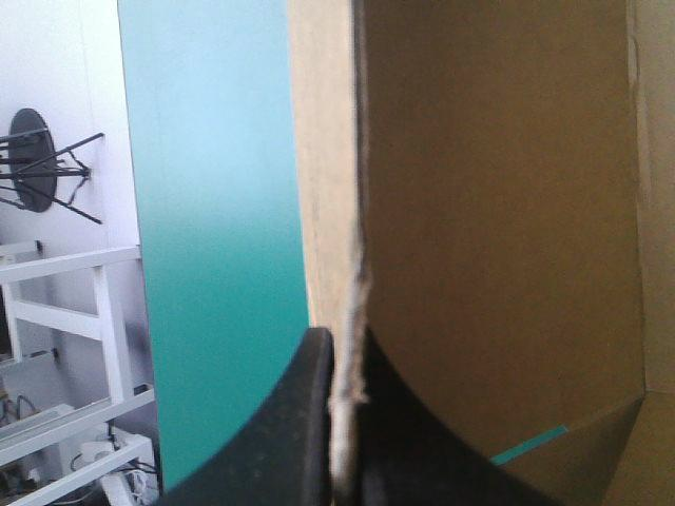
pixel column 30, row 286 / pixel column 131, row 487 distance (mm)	1191
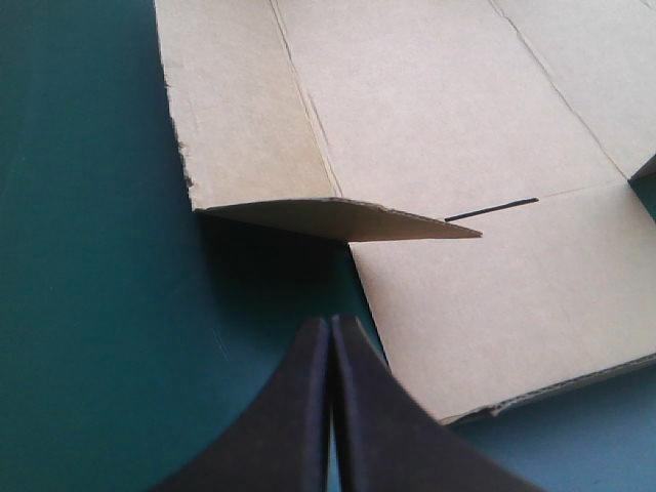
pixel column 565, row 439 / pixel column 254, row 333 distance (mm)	155
